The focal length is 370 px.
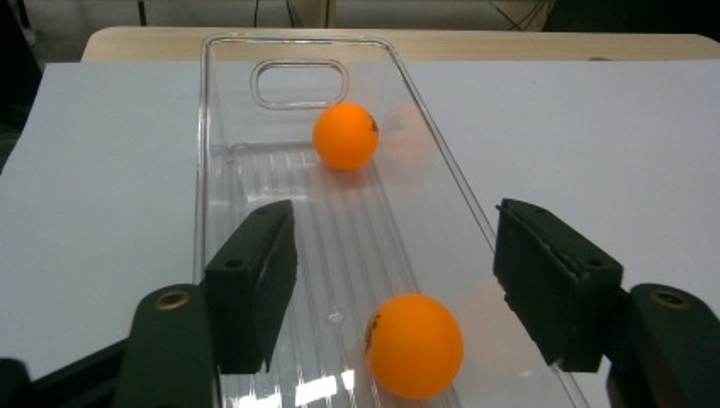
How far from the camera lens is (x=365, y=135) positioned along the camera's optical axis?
219 millimetres

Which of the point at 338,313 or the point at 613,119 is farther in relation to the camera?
the point at 613,119

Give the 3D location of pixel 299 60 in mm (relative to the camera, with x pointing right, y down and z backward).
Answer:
(-34, -81, -206)

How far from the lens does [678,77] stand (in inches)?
15.70

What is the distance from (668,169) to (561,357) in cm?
30.9

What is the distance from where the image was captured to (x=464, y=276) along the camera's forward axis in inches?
8.09

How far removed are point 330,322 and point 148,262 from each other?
0.099 meters

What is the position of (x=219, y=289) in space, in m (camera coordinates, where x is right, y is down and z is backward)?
(-0.027, 0.016, -0.070)

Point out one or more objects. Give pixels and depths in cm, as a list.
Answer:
- tray [223, 128]: 23.2 cm

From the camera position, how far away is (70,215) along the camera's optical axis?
0.200 meters

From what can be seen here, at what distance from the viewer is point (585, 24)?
1250 millimetres

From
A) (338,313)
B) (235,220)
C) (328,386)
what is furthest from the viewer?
(235,220)

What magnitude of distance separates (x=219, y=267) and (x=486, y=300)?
16.4 cm

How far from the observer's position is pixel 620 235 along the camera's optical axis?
0.794ft

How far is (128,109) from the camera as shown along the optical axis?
253 mm

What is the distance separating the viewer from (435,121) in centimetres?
29.1

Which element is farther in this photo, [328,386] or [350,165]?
[350,165]

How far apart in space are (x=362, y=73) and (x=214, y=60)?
0.085 m
